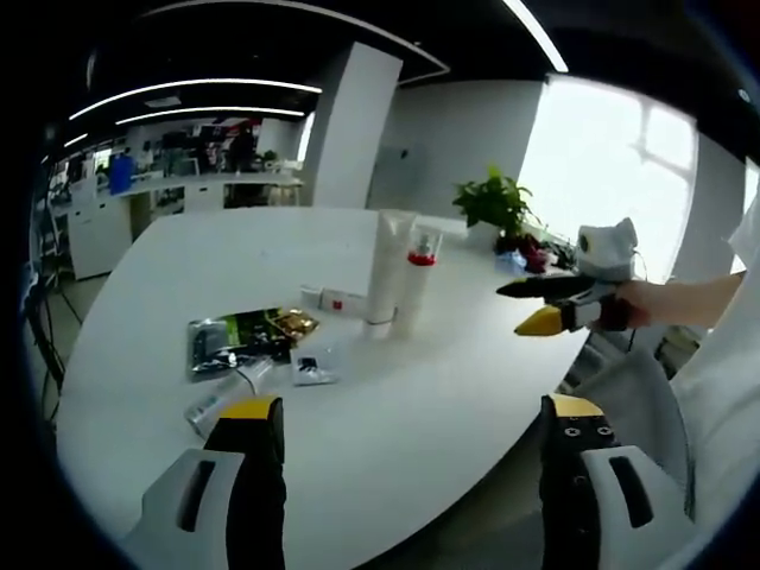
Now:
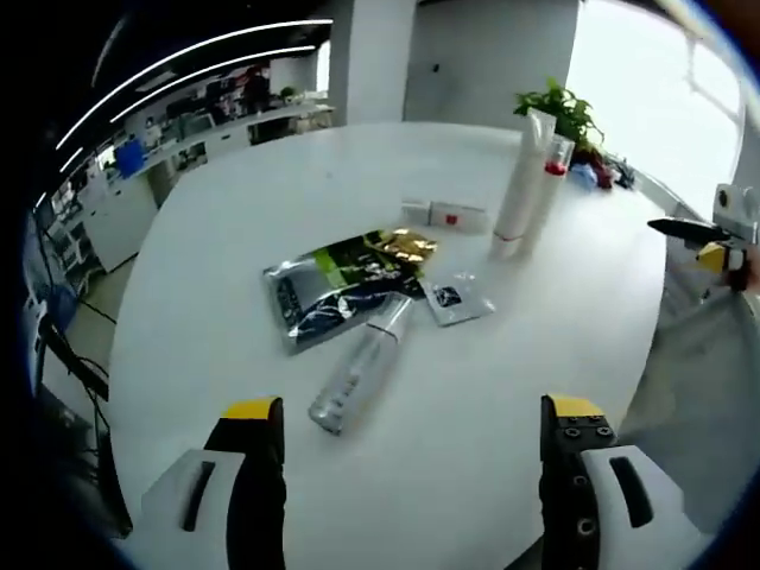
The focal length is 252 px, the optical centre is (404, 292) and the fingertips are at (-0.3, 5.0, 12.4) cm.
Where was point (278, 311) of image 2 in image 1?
[191, 352]
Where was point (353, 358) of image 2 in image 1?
[219, 388]
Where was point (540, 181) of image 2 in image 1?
[403, 272]
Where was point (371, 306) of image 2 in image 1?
[250, 363]
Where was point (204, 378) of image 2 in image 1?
[133, 383]
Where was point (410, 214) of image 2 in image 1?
[306, 297]
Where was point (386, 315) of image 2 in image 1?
[251, 367]
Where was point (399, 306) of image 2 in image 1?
[265, 366]
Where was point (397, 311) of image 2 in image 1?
[263, 369]
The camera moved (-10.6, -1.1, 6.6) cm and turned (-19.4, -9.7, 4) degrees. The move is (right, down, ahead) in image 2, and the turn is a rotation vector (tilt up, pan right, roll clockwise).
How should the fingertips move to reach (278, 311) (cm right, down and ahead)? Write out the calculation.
In image 1: (191, 352)
Lens distortion: too large to triangulate
Depth ≈ 21.8 cm
Right of the camera ≈ -12.1 cm
Down from the camera ≈ 1.8 cm
From the fingertips = (right, down, depth) - fingertips = (-12.1, 1.8, 21.8) - (-0.3, 5.0, 12.4) = (-11.8, -3.2, 9.4) cm
Would closing now pinch that exact spot? no
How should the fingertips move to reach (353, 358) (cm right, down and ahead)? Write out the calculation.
In image 1: (219, 388)
Lens distortion: too large to triangulate
Depth ≈ 16.7 cm
Right of the camera ≈ -3.6 cm
Down from the camera ≈ 4.5 cm
From the fingertips = (right, down, depth) - fingertips = (-3.6, 4.5, 16.7) - (-0.3, 5.0, 12.4) = (-3.3, -0.5, 4.3) cm
Would closing now pinch that exact spot? no
